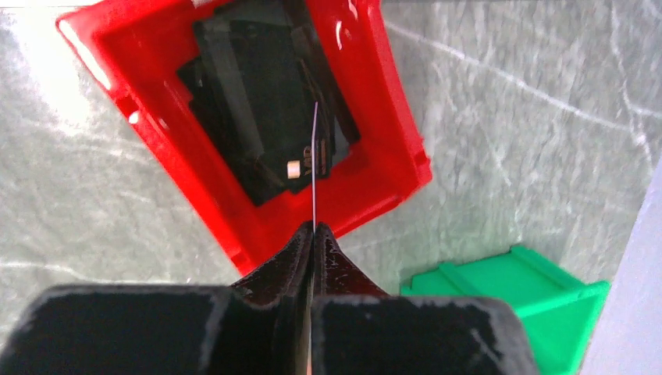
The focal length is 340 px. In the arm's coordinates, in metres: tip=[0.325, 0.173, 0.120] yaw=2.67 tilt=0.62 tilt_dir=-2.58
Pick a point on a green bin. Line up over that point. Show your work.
Green bin: pixel (557, 304)
Where the gripper would land: (274, 168)
Offset right in the picture ≈ 0.223 m
Offset up in the picture ≈ -0.121 m
Picture right, in the arm's axes = (cos(yaw), sin(yaw)) = (cos(2.67), sin(2.67)) = (-0.891, 0.454)
Picture up, in the arm's axes = (-sin(yaw), cos(yaw)) = (-0.454, -0.891)
Move = offset right × picture right + offset up × picture up = 0.223 × (-0.891, 0.454) + (-0.121) × (-0.454, -0.891) = (-0.144, 0.209) m
Target = tip + move = (0.325, 0.173) + (-0.144, 0.209) = (0.181, 0.382) m
Length of the move = √((-0.144)² + 0.209²) = 0.254 m
Lined up to begin with (within 0.02 m)? 0.254 ≥ 0.02, so no
